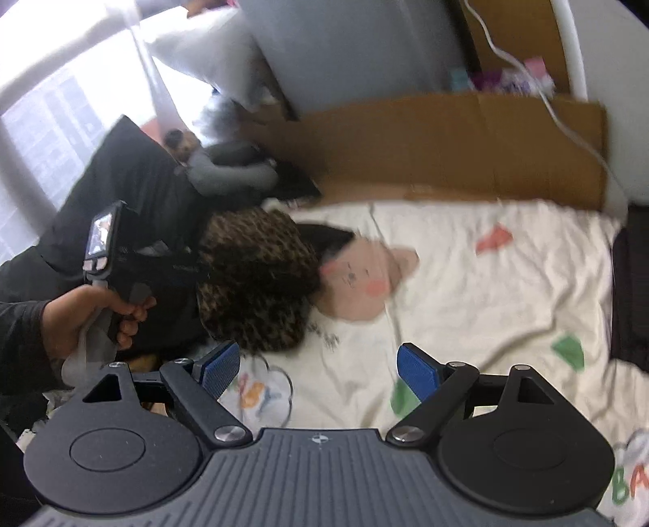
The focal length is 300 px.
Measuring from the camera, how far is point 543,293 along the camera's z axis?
0.33m

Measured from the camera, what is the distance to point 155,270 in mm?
323

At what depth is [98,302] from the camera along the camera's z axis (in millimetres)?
270

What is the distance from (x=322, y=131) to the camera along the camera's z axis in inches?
30.32

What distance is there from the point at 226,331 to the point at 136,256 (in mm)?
225

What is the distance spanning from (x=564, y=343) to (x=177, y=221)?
926mm

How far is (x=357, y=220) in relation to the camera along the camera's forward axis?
2.078 feet

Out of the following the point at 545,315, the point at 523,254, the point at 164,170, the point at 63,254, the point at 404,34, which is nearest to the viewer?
the point at 545,315

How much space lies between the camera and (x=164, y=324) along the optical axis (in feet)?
1.74

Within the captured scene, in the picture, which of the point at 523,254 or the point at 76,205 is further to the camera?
the point at 76,205

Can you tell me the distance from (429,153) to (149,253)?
0.57 metres

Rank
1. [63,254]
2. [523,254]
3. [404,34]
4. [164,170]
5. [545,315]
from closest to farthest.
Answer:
[545,315] → [523,254] → [404,34] → [63,254] → [164,170]

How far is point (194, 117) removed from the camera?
0.87 metres

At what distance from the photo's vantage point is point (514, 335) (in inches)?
12.51

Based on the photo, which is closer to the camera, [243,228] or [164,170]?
[243,228]

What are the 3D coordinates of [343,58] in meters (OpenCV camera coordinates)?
(0.054, -0.509, 0.580)

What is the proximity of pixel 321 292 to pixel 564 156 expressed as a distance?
50.5cm

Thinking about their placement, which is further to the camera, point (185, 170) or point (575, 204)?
point (185, 170)

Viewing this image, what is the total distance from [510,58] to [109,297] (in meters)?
0.68

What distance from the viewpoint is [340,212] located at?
0.68 metres

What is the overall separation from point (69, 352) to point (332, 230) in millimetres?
512

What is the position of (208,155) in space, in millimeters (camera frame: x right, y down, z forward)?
(-353, -372, 852)

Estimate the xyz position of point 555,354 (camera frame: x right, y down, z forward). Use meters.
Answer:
(0.284, 0.097, 0.272)
